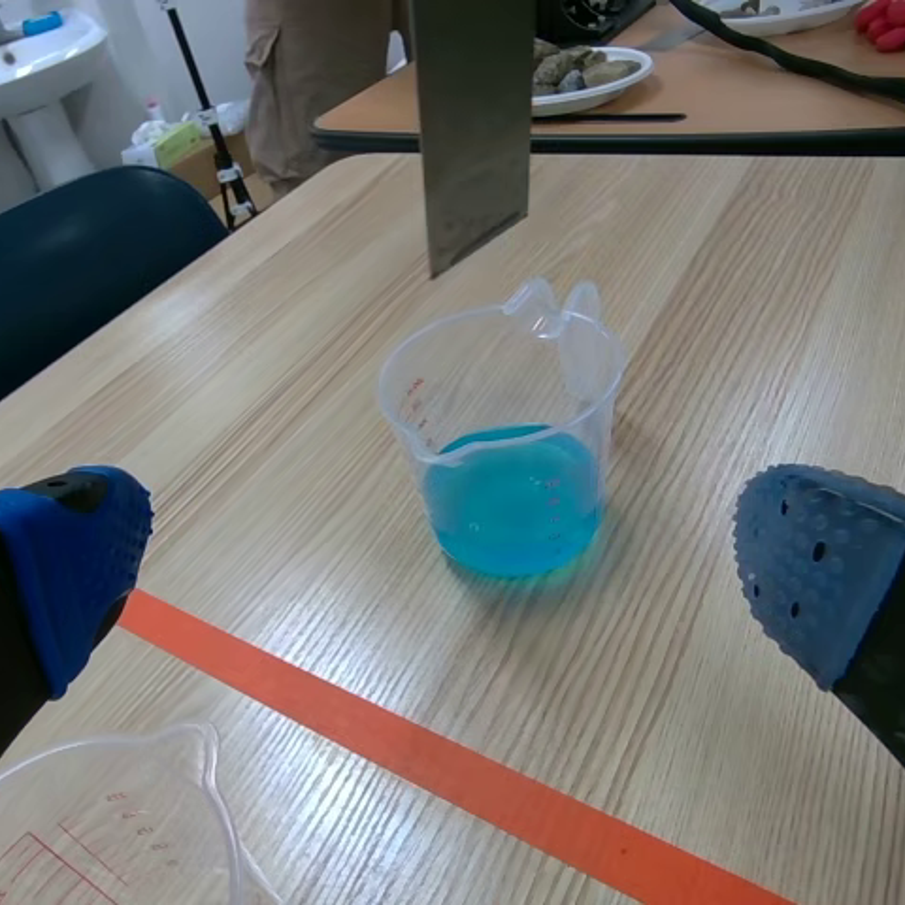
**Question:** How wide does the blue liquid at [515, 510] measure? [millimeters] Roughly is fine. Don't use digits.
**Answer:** sixty-eight millimetres

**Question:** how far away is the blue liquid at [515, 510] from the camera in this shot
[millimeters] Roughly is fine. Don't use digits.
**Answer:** two hundred eighty-one millimetres

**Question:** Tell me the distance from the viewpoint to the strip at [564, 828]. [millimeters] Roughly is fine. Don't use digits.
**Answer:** two hundred thirty-six millimetres

